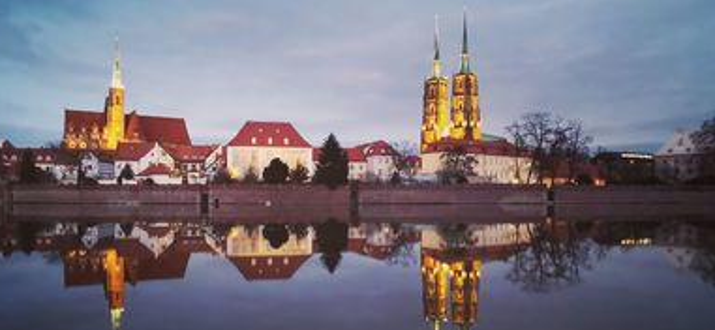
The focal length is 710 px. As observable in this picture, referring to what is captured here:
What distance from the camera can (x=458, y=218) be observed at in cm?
4774

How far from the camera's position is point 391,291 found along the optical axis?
47.9 feet

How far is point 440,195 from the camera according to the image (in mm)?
60405

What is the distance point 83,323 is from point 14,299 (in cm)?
351

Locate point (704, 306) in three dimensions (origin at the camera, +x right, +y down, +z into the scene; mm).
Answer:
(6287, 2577, 12927)

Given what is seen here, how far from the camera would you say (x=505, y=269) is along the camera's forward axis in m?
18.5

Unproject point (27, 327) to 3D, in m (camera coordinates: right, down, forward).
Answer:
(-5.16, 2.54, 10.80)

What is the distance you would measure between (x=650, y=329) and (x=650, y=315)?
1222 mm

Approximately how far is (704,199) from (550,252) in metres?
47.2

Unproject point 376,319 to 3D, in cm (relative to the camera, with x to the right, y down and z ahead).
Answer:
(30, 253, 1145)

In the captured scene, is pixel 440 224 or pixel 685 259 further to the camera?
pixel 440 224

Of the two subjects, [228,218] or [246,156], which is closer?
[228,218]

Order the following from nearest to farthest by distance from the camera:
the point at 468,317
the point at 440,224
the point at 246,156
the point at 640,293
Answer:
the point at 468,317, the point at 640,293, the point at 440,224, the point at 246,156

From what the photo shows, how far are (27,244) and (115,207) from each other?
3207 centimetres

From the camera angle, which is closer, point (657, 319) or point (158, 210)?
point (657, 319)

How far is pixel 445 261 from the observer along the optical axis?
20290 millimetres

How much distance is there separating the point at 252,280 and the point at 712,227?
29.4m

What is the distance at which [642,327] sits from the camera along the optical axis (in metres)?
11.0

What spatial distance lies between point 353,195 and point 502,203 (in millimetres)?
13915

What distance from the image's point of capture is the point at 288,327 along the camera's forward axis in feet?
35.6

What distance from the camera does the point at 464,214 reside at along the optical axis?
53153mm

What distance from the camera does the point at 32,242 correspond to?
26.9 m

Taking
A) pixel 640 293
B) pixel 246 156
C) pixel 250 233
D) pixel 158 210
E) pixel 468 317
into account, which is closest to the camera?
pixel 468 317
